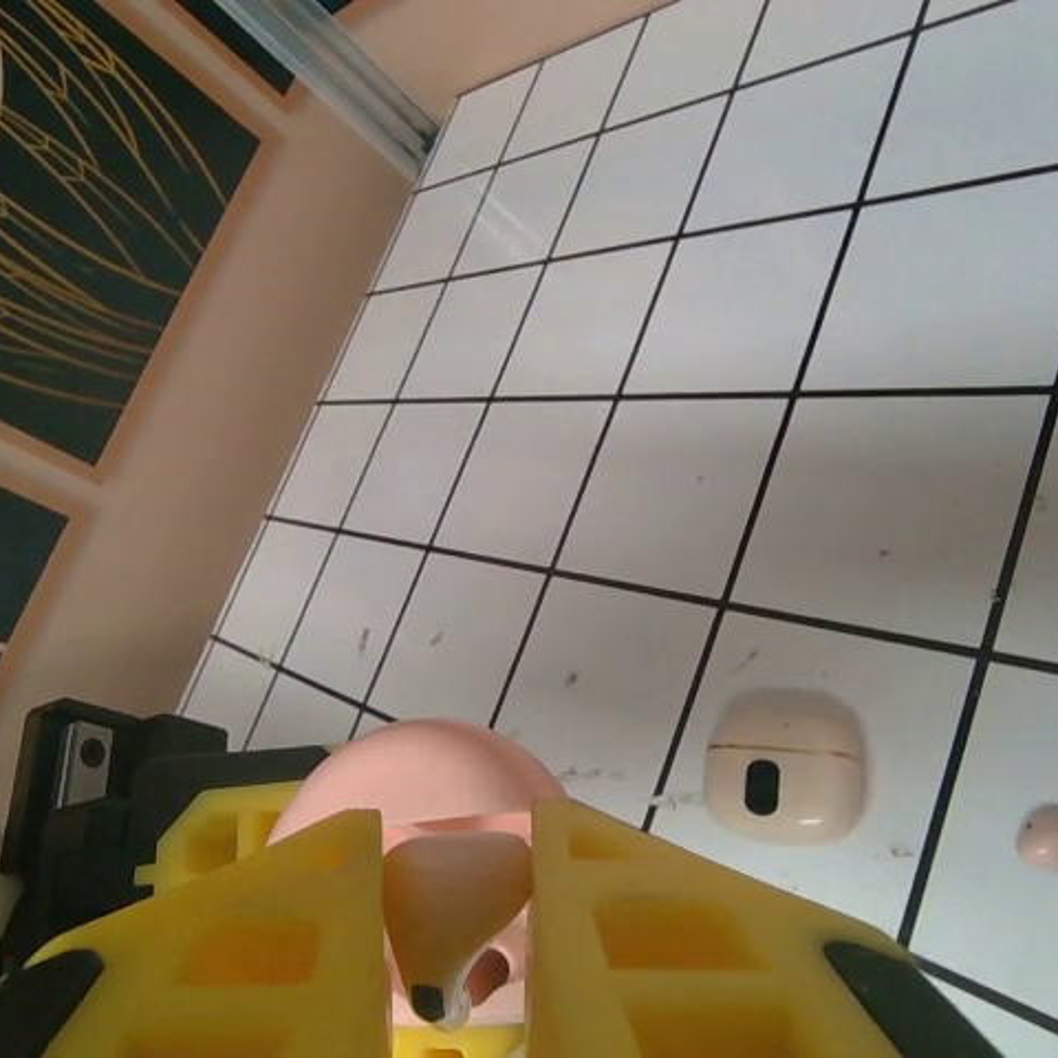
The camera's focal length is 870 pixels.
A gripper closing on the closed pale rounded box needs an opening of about 54 millimetres.
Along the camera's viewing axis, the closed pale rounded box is 294 millimetres out.
